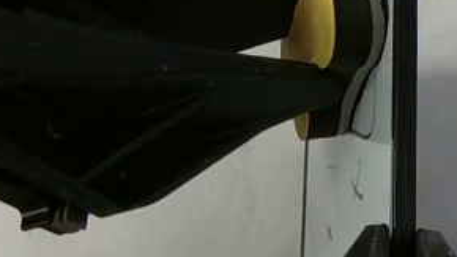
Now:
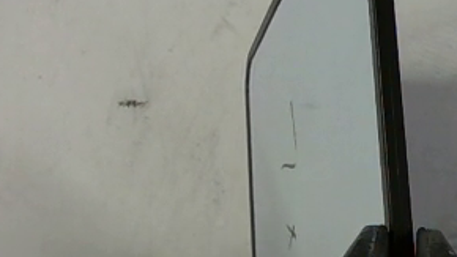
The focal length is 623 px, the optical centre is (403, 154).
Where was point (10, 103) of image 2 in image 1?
hidden
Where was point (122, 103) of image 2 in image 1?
hidden
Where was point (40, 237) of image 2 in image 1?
[89, 242]
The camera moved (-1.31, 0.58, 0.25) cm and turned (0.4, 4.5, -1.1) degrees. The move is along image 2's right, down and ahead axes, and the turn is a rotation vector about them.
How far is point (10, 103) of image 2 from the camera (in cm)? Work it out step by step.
Same point in image 1: hidden, so can't triangulate
Depth by eye ≈ 48.9 cm
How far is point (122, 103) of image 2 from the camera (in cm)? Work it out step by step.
Same point in image 1: hidden, so can't triangulate
Depth by eye ≈ 43.3 cm
